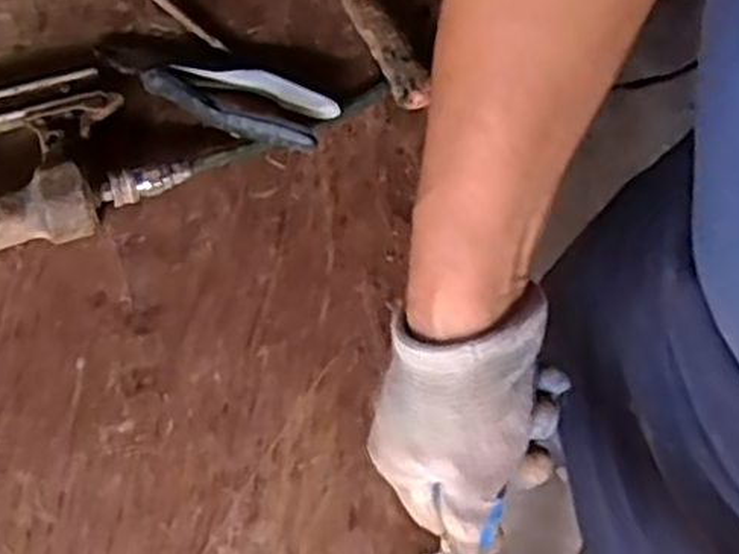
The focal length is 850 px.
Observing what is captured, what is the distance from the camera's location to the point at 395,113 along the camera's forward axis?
663 millimetres

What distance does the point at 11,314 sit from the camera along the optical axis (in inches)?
21.96

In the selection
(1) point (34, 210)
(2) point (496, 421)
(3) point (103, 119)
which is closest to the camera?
(2) point (496, 421)

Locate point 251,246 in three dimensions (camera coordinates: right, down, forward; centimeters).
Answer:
(-8.7, -2.2, 60.6)

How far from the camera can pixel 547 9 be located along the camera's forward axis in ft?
1.230

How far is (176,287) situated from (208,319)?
0.033 metres

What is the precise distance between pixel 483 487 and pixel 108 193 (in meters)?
0.319

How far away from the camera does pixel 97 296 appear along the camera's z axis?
575 mm

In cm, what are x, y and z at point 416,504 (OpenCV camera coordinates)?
(2.1, 11.7, 46.6)

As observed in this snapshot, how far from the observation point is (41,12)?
25.89 inches

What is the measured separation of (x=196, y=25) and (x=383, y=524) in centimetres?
40.2

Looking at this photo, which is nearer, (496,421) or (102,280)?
(496,421)

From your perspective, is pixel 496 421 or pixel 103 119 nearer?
pixel 496 421

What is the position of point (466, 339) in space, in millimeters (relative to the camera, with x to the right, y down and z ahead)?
(40, 27, 396)

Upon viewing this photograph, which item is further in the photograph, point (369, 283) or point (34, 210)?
point (369, 283)

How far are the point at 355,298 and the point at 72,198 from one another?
0.207m

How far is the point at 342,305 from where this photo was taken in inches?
23.42

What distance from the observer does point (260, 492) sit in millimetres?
543

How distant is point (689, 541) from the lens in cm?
57.6

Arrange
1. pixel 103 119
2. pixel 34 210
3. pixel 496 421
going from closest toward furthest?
pixel 496 421, pixel 34 210, pixel 103 119

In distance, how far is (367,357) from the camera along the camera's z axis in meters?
0.586

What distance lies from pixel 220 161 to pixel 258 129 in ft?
0.118

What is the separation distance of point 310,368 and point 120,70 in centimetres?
27.2
